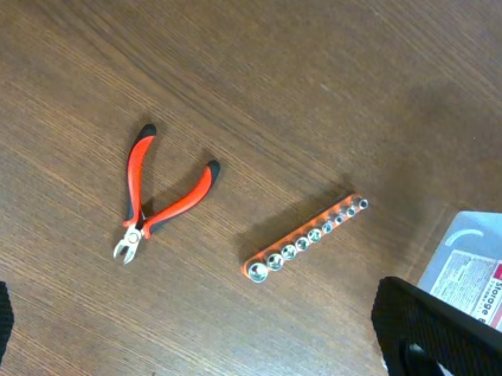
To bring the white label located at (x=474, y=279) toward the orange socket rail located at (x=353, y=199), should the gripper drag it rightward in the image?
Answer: no
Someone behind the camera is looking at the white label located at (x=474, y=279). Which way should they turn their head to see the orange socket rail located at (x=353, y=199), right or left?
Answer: left
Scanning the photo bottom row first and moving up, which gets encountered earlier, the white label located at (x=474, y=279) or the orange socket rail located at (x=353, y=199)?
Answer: the white label
